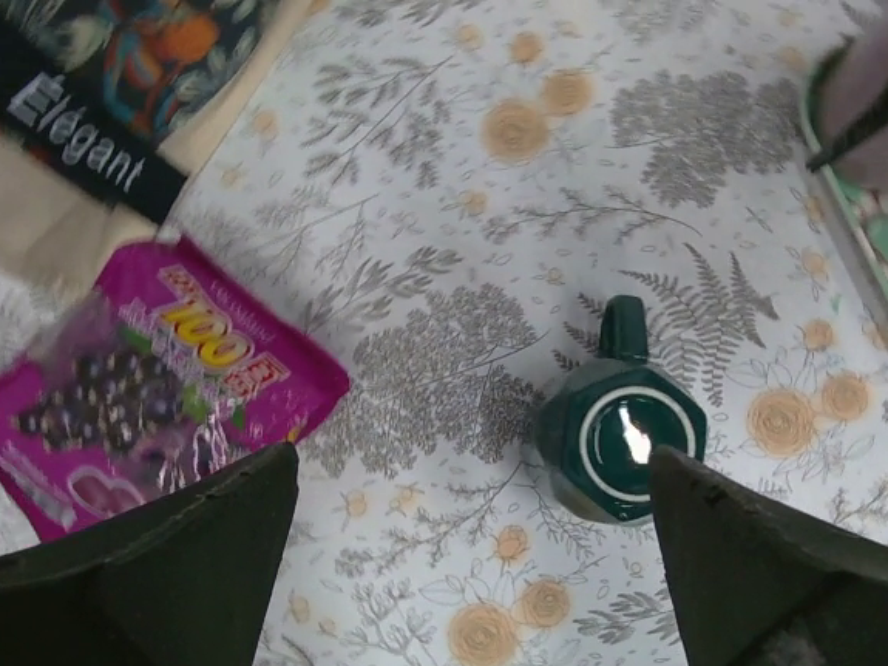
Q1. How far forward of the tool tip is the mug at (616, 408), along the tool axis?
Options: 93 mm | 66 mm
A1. 66 mm

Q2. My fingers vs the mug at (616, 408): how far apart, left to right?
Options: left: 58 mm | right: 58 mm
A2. right: 58 mm

